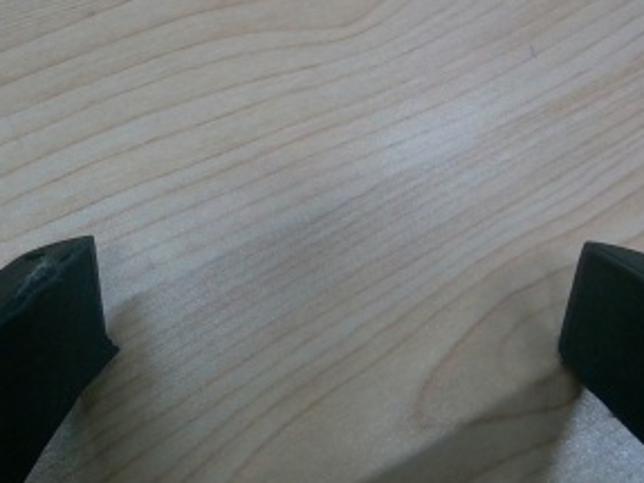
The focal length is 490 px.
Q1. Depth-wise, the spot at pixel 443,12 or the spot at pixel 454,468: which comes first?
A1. spot at pixel 454,468

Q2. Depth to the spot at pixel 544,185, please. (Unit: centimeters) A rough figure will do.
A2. 12

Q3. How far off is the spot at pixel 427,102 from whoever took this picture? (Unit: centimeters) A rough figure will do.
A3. 12

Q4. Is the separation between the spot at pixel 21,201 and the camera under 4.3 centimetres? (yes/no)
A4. no

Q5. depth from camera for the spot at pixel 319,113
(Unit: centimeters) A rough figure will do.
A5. 12

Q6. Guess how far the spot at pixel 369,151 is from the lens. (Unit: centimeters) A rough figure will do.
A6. 12

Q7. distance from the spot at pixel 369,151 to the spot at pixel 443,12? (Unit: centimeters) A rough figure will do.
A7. 5

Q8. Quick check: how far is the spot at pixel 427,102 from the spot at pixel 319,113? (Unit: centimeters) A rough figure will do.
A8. 3

